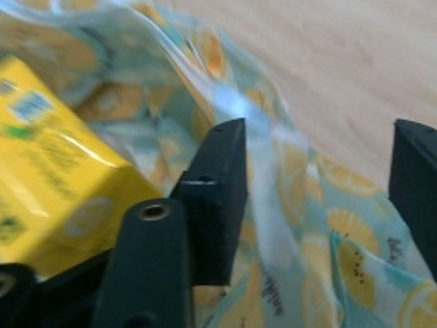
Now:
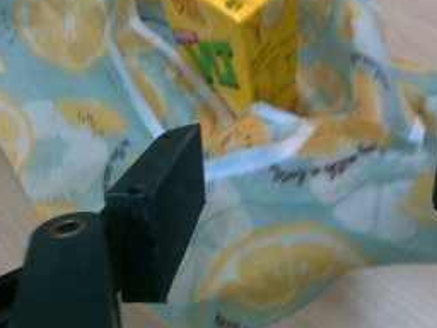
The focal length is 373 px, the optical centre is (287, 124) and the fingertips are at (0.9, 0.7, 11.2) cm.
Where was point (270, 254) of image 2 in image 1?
out of view
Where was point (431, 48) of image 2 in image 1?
[387, 142]
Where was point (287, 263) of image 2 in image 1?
out of view
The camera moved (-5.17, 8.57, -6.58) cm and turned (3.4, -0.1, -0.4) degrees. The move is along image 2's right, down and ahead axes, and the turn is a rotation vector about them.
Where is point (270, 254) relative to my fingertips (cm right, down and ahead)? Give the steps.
Match in image 1: out of view, so can't triangulate
Depth by eye ≈ 14.2 cm
Right of the camera = (x - centre x) · depth / focal length = (270 - 287) · 14.2 / 373 = -0.6 cm
Down from the camera = (y - centre y) · depth / focal length = (254 - 124) · 14.2 / 373 = 4.9 cm
Offset = (right, down, depth) - fingertips = (-0.6, 4.9, 14.2) - (0.9, 0.7, 11.2) = (-1.5, 4.2, 3.0) cm
Is that point where the fingertips would close? no
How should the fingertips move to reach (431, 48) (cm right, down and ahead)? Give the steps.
Match in image 1: (387, 142)
Lens distortion: small
Without the rotation = (387, 142) rotated by (-3.4, 0.1, 0.4) degrees = (388, 165)
Disparity in y = 165 - 48 = 117 px
Pixels from centre = 165 - 124 = 41 px
Depth = (focal length · move down - pixels from centre · move ahead) / disparity = (373 · 8.57 - 41 · (-6.58)) / 117 = (3196.61 - (-269.78)) / 117 = 3466.39 / 117 = 29.6 cm
Right of the camera = (x - centre x) · depth / focal length = (431 - 287) · 29.6 / 373 = 11.4 cm
Down from the camera = (y - centre y) · depth / focal length = (48 - 124) · 29.6 / 373 = -6.0 cm
Offset = (right, down, depth) - fingertips = (11.4, -6.0, 29.6) - (0.9, 0.7, 11.2) = (10.5, -6.7, 18.4) cm
Is that point where the fingertips would close? no
